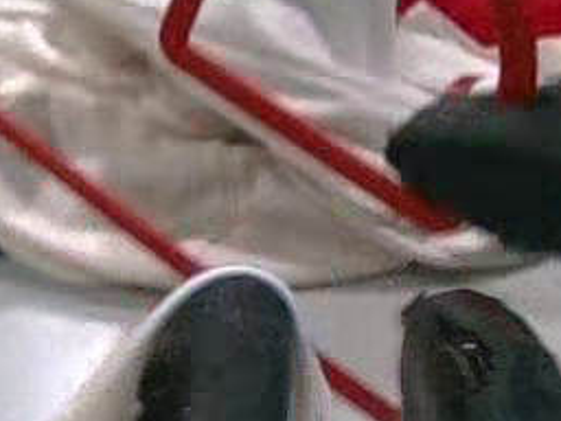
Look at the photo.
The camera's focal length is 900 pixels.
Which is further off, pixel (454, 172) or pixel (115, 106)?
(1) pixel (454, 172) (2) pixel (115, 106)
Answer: 2
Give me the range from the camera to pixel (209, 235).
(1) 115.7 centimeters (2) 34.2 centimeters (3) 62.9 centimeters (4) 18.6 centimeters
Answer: 2
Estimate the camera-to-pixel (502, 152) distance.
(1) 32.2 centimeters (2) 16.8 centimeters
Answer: 2
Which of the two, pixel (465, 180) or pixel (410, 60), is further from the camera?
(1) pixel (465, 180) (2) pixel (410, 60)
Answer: 2
